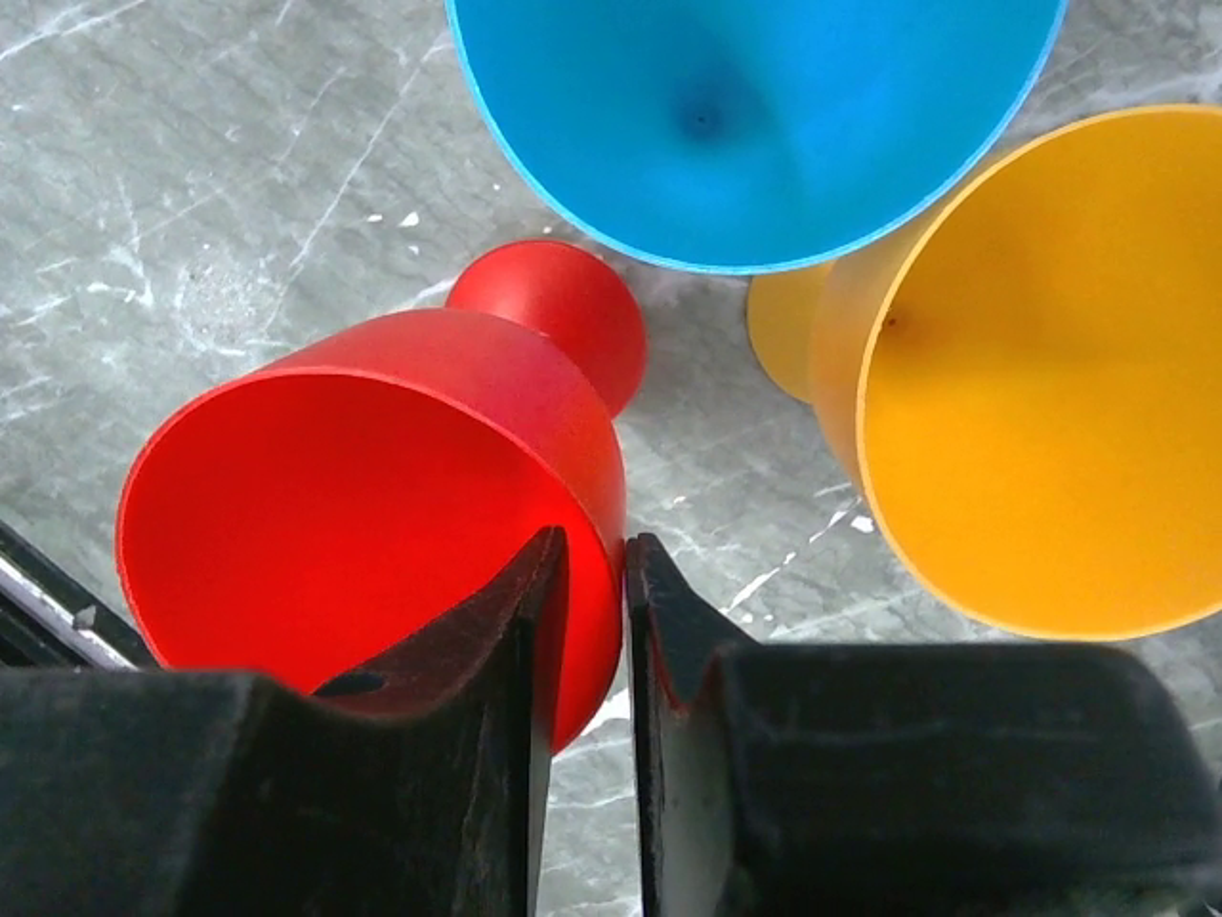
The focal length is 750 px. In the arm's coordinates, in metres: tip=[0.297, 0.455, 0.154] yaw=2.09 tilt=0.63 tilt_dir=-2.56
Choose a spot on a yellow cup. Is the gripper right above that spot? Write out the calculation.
Yellow cup: pixel (1012, 386)
Spot straight below the gripper: (634, 405)
Error right in the picture ≈ 0.099 m
Error up in the picture ≈ 0.023 m
Picture right, in the arm's axes = (cos(yaw), sin(yaw)) = (cos(2.09), sin(2.09)) = (-0.496, 0.868)
Picture up, in the arm's axes = (-sin(yaw), cos(yaw)) = (-0.868, -0.496)
Move = error right × picture right + error up × picture up = 0.099 × (-0.496, 0.868) + 0.023 × (-0.868, -0.496) = (-0.069, 0.075) m
New position = tip + move = (0.297, 0.455) + (-0.069, 0.075) = (0.228, 0.530) m
Length of the move = √((-0.069)² + 0.075²) = 0.102 m
Lined up (within 0.02 m)? 0.102 ≥ 0.02, so no
